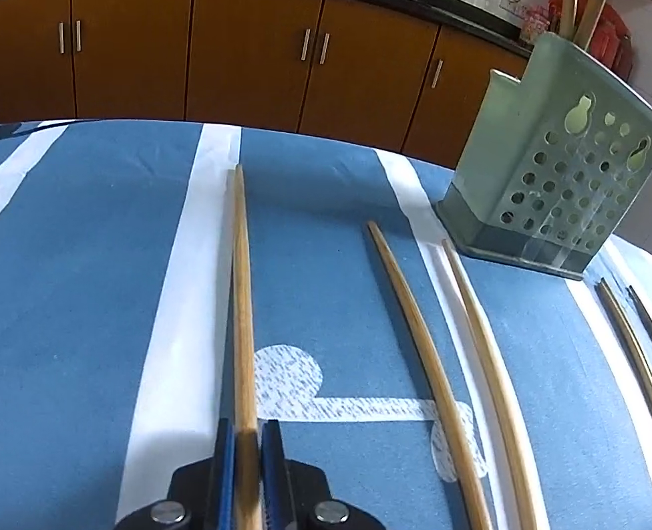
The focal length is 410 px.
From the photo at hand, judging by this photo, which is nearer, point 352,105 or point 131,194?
point 131,194

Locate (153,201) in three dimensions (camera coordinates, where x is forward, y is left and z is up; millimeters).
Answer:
(207, 92, 37)

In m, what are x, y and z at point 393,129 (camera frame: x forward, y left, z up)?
(1.406, -0.254, 0.486)

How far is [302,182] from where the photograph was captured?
258 millimetres

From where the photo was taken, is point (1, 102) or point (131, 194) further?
point (1, 102)

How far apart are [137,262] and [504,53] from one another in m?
1.50

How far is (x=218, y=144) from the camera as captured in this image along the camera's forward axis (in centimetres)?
27.3

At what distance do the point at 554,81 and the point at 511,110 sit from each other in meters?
0.04

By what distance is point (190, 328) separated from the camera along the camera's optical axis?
151 millimetres

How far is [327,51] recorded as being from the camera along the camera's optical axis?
1195 mm

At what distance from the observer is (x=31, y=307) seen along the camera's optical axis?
0.445 feet

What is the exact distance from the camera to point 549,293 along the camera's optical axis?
252 mm

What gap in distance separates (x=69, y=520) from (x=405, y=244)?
21.2 cm

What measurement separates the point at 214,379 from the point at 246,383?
0.042 ft

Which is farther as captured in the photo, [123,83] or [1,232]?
[123,83]

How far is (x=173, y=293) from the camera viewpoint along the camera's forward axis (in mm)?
162

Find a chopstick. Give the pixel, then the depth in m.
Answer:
[244, 313], 0.157 m

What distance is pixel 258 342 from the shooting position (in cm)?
15.6
